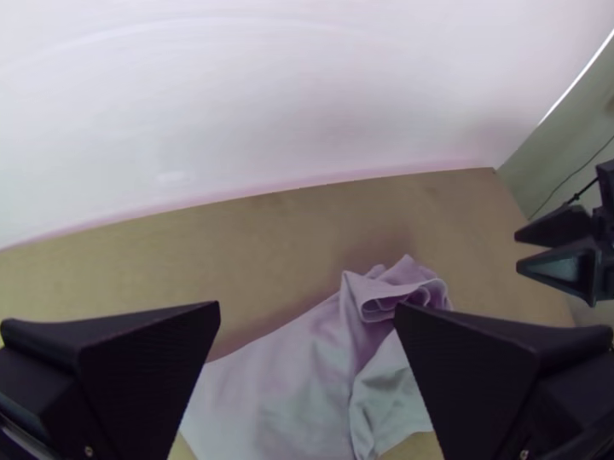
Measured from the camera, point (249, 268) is 33.7 centimetres away.
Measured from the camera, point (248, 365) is 27.4 centimetres away.
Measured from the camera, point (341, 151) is 41.4 centimetres away.
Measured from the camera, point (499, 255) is 48.7 centimetres away.
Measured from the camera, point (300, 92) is 29.6 centimetres away.
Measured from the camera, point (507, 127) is 58.3 centimetres away.
